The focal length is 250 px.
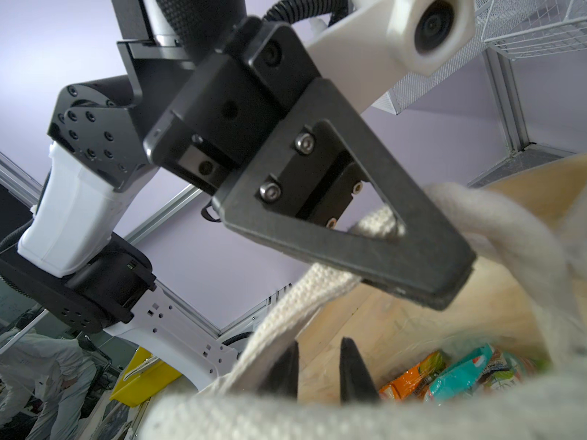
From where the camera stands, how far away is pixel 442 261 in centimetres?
5.9

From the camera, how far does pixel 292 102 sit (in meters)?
0.097

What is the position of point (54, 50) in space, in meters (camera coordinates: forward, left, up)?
(0.536, 0.475, 0.319)

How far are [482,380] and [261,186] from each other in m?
0.276

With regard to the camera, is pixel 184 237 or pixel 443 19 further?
pixel 184 237

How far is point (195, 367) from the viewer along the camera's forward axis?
1.311 ft

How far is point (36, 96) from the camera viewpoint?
571 millimetres

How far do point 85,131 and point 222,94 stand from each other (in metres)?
0.158

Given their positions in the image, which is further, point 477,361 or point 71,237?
point 71,237

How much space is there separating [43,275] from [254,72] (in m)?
0.343

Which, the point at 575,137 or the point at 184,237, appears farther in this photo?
the point at 184,237

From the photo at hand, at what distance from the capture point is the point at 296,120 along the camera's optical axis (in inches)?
3.70

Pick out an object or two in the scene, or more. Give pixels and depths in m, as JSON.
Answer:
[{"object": "orange packet", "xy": [408, 380], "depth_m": 0.260}, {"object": "teal packet", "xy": [457, 375], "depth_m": 0.233}]

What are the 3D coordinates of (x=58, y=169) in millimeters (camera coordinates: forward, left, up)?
(218, 189, 39)

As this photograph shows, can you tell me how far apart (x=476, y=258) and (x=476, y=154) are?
0.724 meters

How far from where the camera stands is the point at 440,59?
10.9 cm

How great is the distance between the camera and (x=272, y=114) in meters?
0.100

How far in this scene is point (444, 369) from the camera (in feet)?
0.826
